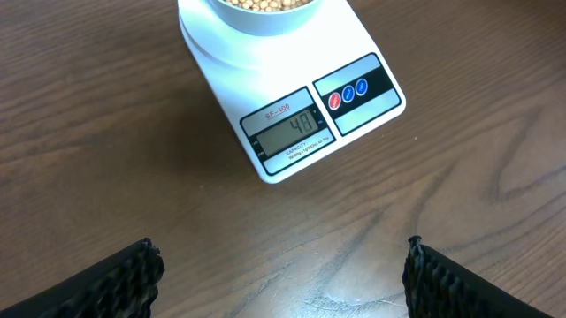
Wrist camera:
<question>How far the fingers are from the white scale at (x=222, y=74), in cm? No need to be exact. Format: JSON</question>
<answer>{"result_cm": 19}</answer>
